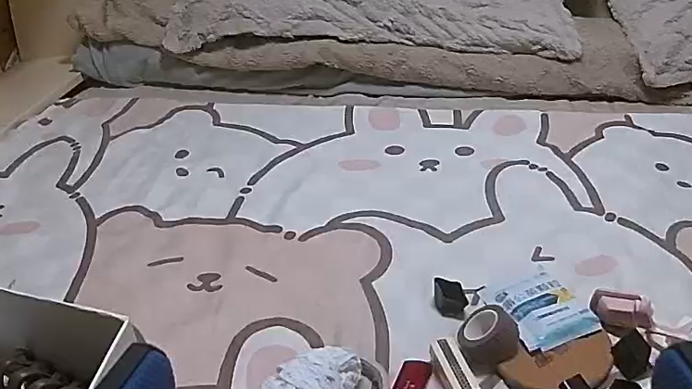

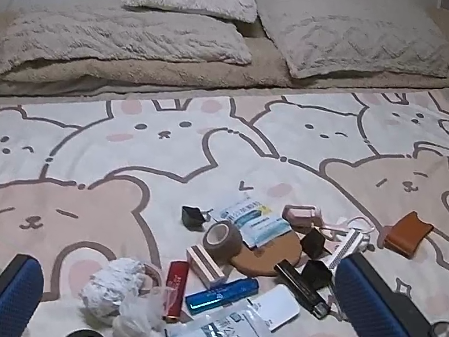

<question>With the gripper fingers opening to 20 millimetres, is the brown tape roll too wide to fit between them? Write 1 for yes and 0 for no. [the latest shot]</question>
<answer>1</answer>
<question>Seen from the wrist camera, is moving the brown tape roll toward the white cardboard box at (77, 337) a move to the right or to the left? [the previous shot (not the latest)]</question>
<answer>left</answer>
